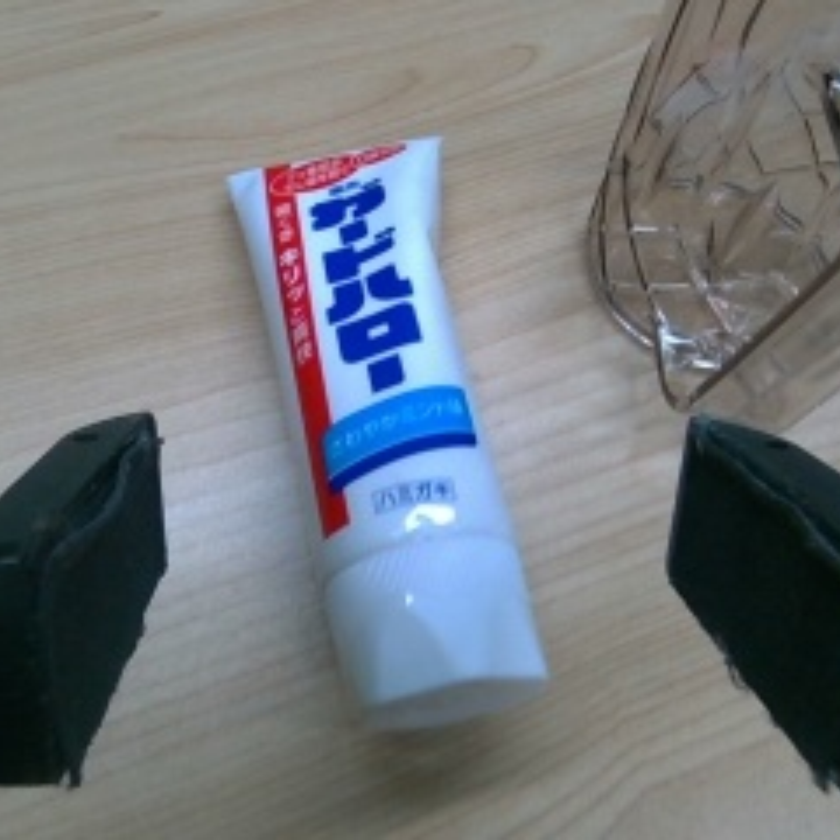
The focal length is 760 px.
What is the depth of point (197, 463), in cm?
18.4
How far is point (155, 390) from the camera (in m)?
0.194
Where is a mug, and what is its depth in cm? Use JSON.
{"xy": [799, 194], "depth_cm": 13.6}
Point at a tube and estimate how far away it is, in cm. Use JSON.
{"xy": [386, 435], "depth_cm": 14.6}
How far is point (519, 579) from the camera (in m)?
0.138
